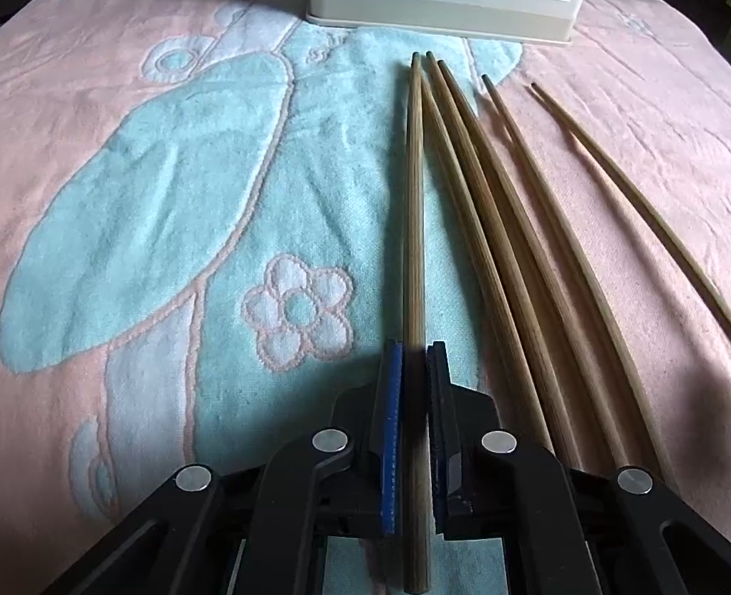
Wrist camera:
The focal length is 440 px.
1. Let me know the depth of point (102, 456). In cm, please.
11.1 centimeters
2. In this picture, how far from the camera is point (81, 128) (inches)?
7.0 inches
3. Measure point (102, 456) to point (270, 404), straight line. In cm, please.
5.8 centimeters
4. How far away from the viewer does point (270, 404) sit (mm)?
126 millimeters
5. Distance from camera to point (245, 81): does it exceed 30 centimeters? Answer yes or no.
No
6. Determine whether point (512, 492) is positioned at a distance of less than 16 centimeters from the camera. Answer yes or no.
Yes
